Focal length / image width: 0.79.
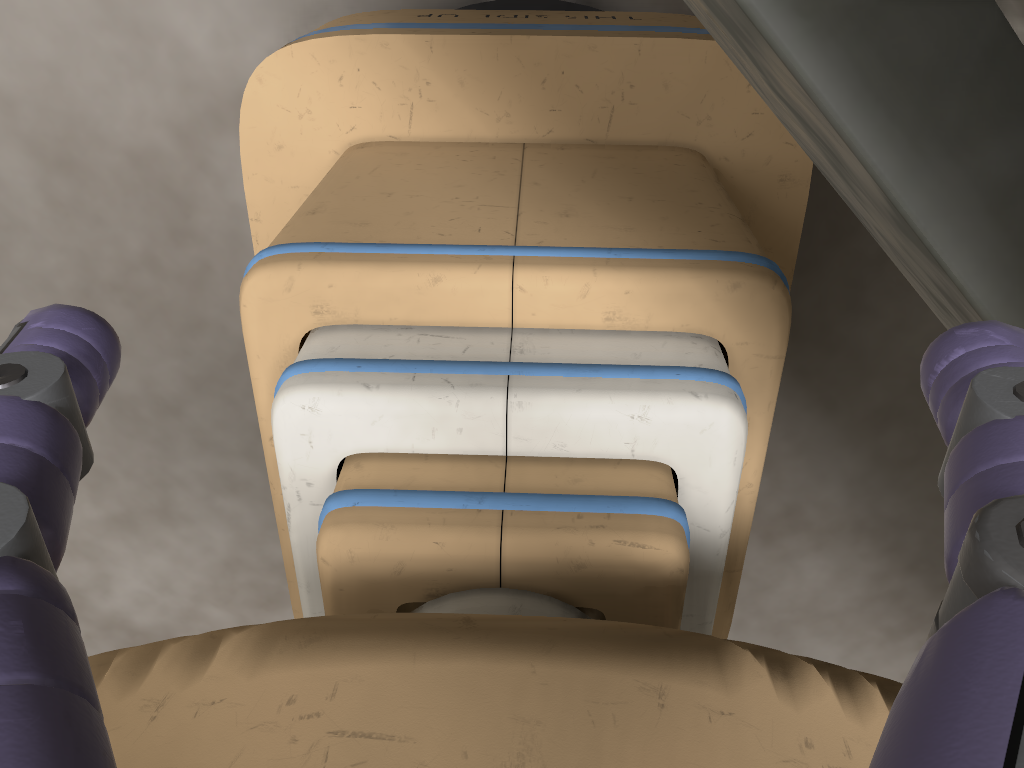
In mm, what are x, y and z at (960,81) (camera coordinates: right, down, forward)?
(78, -53, 142)

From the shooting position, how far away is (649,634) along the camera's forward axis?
0.300m

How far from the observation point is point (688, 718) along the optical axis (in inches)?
10.42

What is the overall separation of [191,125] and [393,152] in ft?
1.173

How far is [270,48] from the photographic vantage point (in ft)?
2.830

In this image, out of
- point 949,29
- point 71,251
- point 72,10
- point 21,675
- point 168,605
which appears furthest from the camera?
point 168,605

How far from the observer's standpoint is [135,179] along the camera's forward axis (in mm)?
941

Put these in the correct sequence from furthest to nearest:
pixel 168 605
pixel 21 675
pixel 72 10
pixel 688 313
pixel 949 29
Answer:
pixel 168 605, pixel 72 10, pixel 688 313, pixel 949 29, pixel 21 675

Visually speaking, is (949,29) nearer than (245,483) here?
Yes

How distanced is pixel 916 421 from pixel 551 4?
69.7 cm

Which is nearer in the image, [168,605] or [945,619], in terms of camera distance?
[945,619]

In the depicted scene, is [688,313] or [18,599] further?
[688,313]

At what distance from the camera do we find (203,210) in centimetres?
95.7

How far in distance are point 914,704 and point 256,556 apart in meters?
1.258

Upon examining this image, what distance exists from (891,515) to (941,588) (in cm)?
17.2

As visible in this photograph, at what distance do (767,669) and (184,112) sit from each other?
857 millimetres

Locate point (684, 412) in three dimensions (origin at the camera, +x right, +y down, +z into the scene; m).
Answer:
(0.088, 0.015, 0.418)

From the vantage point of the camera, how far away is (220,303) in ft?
3.341

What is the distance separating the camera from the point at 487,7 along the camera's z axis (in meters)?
0.816

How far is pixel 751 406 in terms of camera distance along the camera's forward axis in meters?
0.501

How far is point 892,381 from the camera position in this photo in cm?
103.9

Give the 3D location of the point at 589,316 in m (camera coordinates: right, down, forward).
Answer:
(0.045, -0.039, 0.474)

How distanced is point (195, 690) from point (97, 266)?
0.856 m
